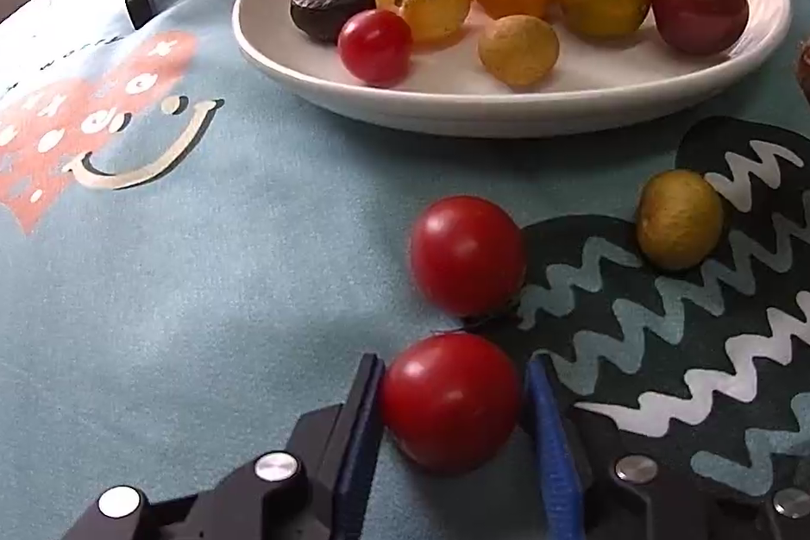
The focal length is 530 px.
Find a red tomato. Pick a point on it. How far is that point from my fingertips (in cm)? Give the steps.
Where the fingertips would meet: pixel (452, 371), depth: about 13.1 cm
Red tomato: pixel (451, 392), depth: about 10.2 cm
Ahead = object depth - fingertip depth = 10.2 - 13.1 = -2.9 cm
Right of the fingertips: about 0.0 cm
Down from the fingertips: about -0.3 cm
Total distance = sqrt(ahead^2 + right^2 + down^2) = sqrt((-2.9)^2 + 0.0^2 + (-0.3)^2) = 2.9 cm
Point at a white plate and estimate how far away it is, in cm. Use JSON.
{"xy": [594, 69], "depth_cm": 19.2}
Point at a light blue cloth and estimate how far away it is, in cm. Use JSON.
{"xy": [149, 338], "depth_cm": 14.0}
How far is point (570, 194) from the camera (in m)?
0.161
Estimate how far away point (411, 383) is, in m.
0.105
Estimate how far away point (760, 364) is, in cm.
12.2
